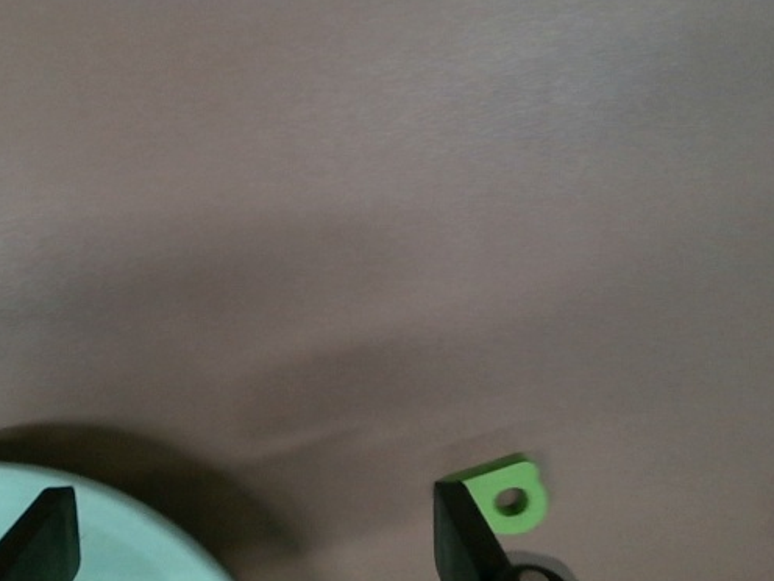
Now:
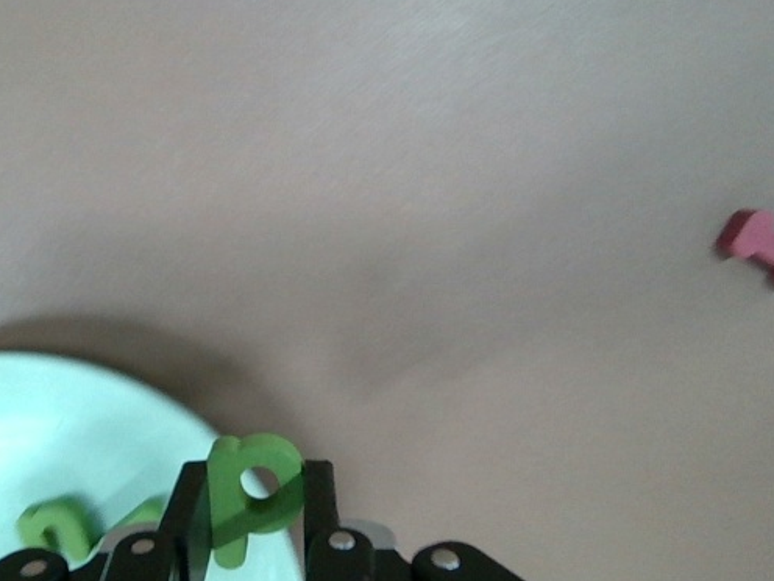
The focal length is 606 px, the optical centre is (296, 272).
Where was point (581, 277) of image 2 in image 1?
[669, 508]
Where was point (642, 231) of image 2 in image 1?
[743, 479]
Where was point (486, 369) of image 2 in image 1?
hidden
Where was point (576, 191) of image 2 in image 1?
[686, 423]
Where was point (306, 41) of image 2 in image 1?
[457, 212]
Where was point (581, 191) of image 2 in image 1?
[691, 425]
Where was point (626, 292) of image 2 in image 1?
[711, 535]
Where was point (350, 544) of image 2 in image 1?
on the gripper
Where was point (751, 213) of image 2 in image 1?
out of view
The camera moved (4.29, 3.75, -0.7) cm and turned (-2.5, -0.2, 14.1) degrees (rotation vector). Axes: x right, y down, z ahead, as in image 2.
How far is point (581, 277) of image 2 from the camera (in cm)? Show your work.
Same point in image 1: (669, 508)
Lens distortion: small
Without the rotation = (669, 508) rotated by (2.5, 0.2, -14.1) degrees = (710, 382)
Parallax in x = 710 - 581 = 129 px
Pixels from centre = 710 - 296 = 414 px
Depth = (focal length · move right - pixels from centre · move ahead) / parallax = (606 · 4.29 - 414 · (-0.7)) / 129 = (2599.74 - (-289.8)) / 129 = 2889.54 / 129 = 22.4 cm
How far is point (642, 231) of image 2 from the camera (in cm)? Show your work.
Same point in image 1: (743, 479)
Lens distortion: small
Without the rotation = (743, 479) rotated by (2.5, 0.2, -14.1) degrees = (775, 337)
Parallax in x = 775 - 642 = 133 px
Pixels from centre = 775 - 296 = 479 px
Depth = (focal length · move right - pixels from centre · move ahead) / parallax = (606 · 4.29 - 479 · (-0.7)) / 133 = (2599.74 - (-335.3)) / 133 = 2935.04 / 133 = 22.1 cm
